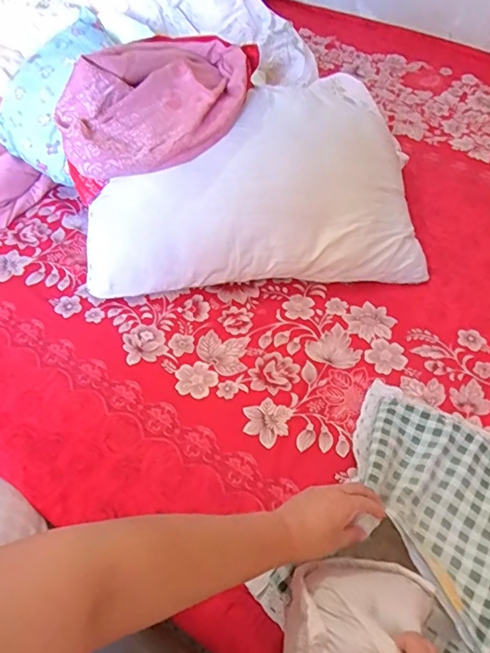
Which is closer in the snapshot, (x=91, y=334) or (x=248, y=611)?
(x=248, y=611)

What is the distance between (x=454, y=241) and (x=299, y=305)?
0.369 metres

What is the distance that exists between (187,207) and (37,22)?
0.576 metres

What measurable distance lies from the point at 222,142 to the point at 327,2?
3.937 ft

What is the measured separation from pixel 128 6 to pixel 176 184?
1.762ft

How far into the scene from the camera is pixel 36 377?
786mm

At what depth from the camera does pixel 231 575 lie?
0.450 metres

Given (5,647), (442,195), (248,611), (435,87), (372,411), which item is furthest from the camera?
(435,87)

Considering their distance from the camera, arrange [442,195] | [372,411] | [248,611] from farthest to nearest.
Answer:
1. [442,195]
2. [372,411]
3. [248,611]

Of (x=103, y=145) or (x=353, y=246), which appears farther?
(x=353, y=246)

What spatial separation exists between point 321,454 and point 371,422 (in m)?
0.092

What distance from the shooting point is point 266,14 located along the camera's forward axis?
1.165m

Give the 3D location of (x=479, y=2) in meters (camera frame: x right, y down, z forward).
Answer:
(0.712, -0.986, 1.512)

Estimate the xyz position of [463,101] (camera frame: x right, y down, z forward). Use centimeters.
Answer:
(62.4, -64.1, 141.6)

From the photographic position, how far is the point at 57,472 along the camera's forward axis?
2.259 ft

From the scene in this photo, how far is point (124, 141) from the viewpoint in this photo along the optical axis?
2.630ft

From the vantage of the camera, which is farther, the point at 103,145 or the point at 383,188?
the point at 383,188

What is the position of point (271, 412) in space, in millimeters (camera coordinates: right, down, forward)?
(42, 135, 781)

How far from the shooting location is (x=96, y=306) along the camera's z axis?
896 mm

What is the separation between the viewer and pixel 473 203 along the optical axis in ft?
3.703

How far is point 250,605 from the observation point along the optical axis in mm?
595

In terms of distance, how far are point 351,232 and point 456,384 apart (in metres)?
0.320

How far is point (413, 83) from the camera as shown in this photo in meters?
1.458
